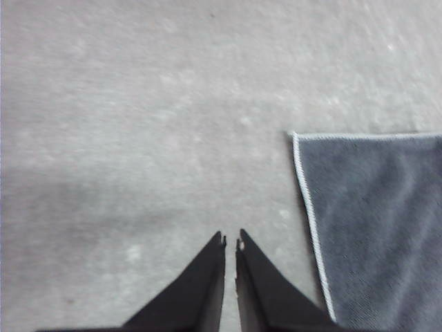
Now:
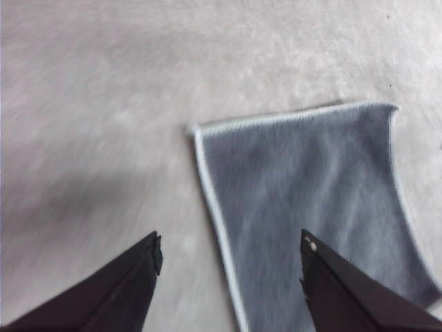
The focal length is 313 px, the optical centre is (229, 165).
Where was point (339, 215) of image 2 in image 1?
[413, 225]
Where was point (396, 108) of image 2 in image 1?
out of view
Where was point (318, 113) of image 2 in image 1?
[395, 137]
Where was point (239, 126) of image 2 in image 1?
[327, 138]
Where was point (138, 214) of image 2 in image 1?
[253, 183]
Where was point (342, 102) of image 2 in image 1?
[418, 132]
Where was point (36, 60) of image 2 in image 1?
[202, 81]
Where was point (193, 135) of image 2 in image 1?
[291, 138]
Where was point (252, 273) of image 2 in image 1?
[332, 248]
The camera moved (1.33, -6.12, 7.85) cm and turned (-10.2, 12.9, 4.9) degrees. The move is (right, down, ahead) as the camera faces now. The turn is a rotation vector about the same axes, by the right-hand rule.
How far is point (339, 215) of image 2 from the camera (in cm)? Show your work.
In image 1: (413, 225)
Lens distortion: small
Without the rotation = (413, 225) rotated by (10.2, -12.9, -4.9) degrees = (328, 154)
Shift in y = 154 - 215 = -61 px
Pixels from centre = 154 - 165 = -11 px
Depth = (focal length · move down - pixels from centre · move ahead) / shift = (313 · (-6.12) - (-11) · 7.85) / (-61) = (-1915.56 - (-86.35)) / (-61) = -1829.21 / (-61) = 30.0 cm
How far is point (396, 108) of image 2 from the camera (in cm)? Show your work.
In image 1: out of view, so can't triangulate
Depth ≈ 36.0 cm
